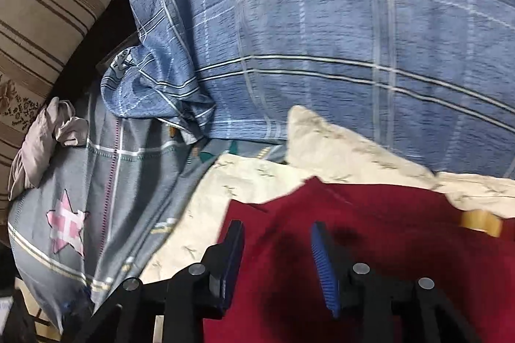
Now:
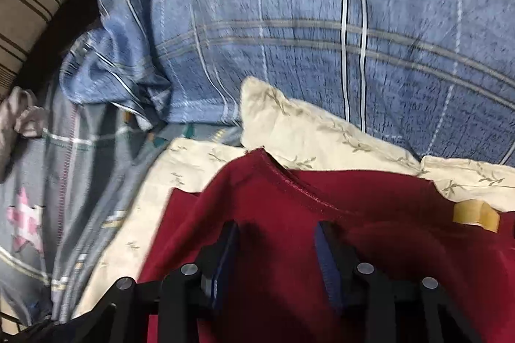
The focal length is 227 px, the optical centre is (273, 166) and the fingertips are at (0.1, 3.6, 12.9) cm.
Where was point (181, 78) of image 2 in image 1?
[225, 99]
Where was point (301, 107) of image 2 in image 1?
[339, 132]
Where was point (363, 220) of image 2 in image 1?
[387, 226]
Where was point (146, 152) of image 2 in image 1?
[194, 165]
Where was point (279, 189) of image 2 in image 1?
[321, 201]
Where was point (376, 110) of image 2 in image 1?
[401, 135]
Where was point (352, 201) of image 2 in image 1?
[379, 210]
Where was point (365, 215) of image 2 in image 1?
[389, 222]
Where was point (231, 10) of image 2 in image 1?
[277, 45]
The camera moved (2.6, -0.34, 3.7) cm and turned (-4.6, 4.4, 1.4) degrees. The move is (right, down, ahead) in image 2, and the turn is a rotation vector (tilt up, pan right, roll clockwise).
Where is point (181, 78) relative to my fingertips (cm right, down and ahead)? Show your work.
Same point in image 1: (225, 99)
Lens distortion: too large to triangulate
Depth by eye ≈ 28.3 cm
Right of the camera ≈ -12.9 cm
Down from the camera ≈ -12.3 cm
Offset = (right, down, depth) − fingertips = (-12.9, -12.3, 28.3) − (0.1, 3.6, 12.9) = (-13.0, -15.9, 15.4) cm
Is that point where the fingertips would close? no
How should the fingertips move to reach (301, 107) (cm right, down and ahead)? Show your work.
Same point in image 1: (339, 132)
Lens distortion: too large to triangulate
Depth by eye ≈ 19.6 cm
Right of the camera = (x − centre x) × depth / focal length = (301 − 273) × 19.6 / 227 = 2.4 cm
Down from the camera = (y − centre y) × depth / focal length = (107 − 166) × 19.6 / 227 = -5.1 cm
Offset = (right, down, depth) − fingertips = (2.4, -5.1, 19.6) − (0.1, 3.6, 12.9) = (2.3, -8.7, 6.7) cm
Is that point where the fingertips would close? no
